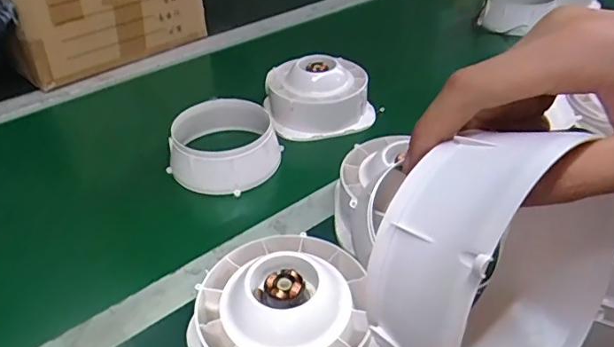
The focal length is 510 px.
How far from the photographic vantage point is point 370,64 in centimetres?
137.4

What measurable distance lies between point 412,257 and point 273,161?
1.331 feet

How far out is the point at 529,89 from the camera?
19.2cm

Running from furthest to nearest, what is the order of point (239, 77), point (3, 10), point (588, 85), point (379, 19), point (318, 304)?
point (379, 19), point (239, 77), point (3, 10), point (318, 304), point (588, 85)

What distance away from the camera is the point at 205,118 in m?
0.619

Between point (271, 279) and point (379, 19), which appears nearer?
point (271, 279)

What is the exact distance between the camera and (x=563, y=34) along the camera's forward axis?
18.8 centimetres

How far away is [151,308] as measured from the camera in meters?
0.429

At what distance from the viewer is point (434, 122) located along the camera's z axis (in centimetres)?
20.6

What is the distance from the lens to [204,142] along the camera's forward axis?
636mm

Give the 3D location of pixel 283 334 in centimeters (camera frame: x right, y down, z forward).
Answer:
(-1.5, 10.7, 34.1)

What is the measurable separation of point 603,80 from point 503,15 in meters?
0.747

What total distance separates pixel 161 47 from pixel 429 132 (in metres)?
0.702

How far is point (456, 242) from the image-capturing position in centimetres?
17.1

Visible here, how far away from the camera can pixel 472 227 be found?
0.169 m

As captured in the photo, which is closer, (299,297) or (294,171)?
(299,297)

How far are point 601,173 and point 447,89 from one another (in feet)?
0.206

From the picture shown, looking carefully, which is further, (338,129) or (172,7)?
(172,7)

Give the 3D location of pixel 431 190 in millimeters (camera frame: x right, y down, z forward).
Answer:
(47, 6, 190)

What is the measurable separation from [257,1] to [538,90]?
1099mm

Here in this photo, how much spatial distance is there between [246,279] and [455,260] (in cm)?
21.7

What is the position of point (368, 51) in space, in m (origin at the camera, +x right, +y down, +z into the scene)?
(0.156, -0.311, 1.291)

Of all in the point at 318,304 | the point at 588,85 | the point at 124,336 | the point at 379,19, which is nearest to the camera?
the point at 588,85
